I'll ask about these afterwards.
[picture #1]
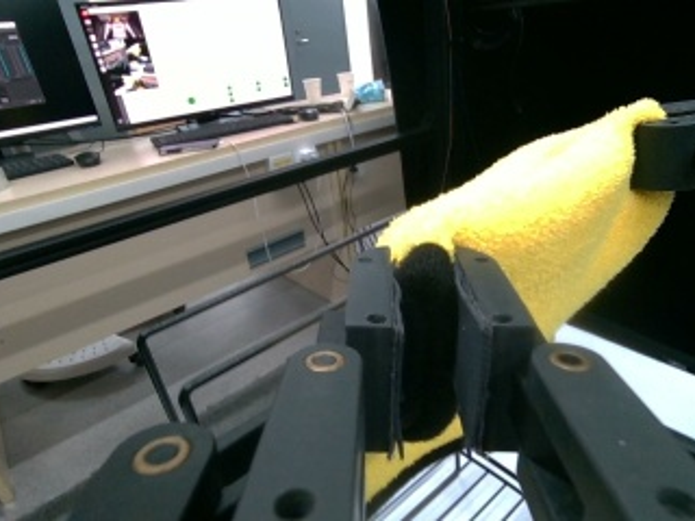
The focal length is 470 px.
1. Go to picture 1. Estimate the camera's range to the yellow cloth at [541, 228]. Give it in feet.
0.4
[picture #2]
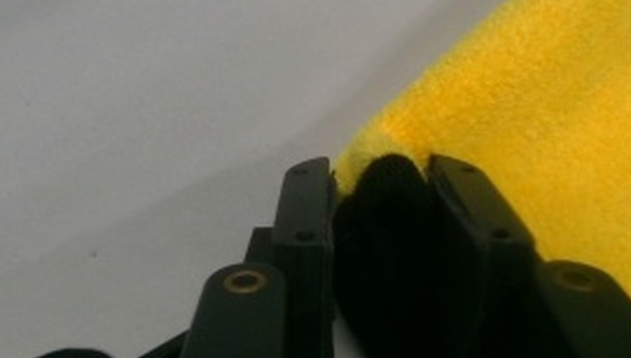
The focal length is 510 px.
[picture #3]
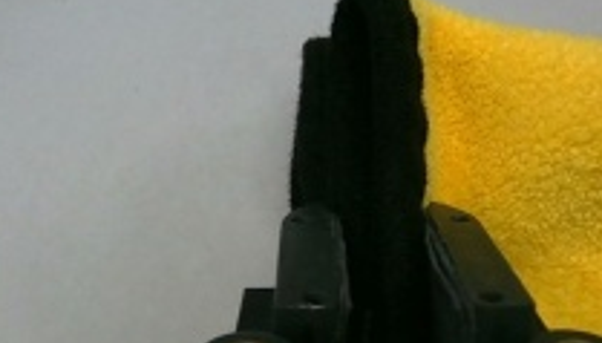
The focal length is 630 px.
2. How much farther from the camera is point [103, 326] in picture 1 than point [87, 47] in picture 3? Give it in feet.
3.6
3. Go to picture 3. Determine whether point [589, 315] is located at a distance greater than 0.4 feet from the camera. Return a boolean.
false
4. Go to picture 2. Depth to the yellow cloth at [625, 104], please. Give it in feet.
0.4
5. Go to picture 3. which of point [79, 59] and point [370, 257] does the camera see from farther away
point [79, 59]
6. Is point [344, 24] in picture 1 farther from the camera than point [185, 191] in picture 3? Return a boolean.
true
